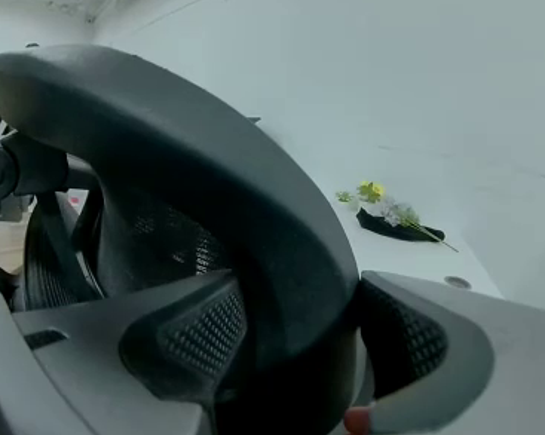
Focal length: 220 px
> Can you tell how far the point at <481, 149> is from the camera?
69.5 cm
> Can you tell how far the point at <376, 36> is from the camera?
80.6 cm
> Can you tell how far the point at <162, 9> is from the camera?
172.6 cm
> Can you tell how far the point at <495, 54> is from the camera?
53.5 cm
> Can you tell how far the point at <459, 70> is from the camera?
65.2 cm
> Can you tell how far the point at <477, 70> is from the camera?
60.7 cm
